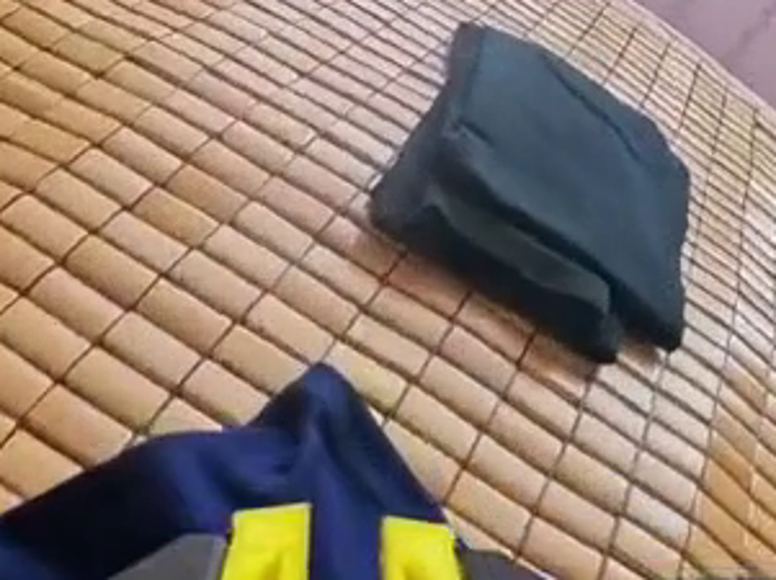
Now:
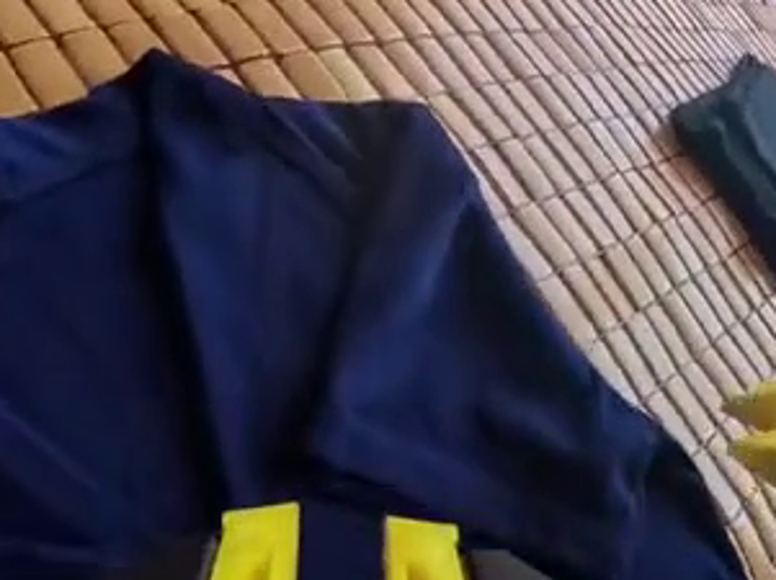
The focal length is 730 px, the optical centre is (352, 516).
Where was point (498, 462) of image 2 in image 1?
out of view
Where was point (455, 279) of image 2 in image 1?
out of view
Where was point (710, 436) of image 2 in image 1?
out of view
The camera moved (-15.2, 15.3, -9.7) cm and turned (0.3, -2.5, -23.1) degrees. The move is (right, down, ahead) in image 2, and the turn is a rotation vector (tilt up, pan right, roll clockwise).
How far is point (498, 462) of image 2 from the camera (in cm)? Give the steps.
Match in image 1: out of view, so can't triangulate
Depth by eye ≈ 30.2 cm
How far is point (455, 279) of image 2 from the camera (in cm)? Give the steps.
Match in image 1: out of view, so can't triangulate
Depth by eye ≈ 31.3 cm
